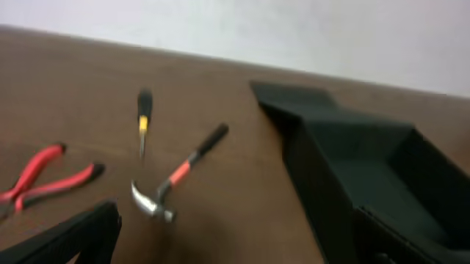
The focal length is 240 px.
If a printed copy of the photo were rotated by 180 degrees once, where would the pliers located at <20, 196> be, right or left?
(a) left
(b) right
(b)
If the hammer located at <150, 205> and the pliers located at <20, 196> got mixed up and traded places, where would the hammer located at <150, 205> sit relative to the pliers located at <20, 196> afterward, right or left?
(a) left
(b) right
(a)
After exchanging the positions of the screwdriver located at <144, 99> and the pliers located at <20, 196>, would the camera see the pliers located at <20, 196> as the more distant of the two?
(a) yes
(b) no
(a)
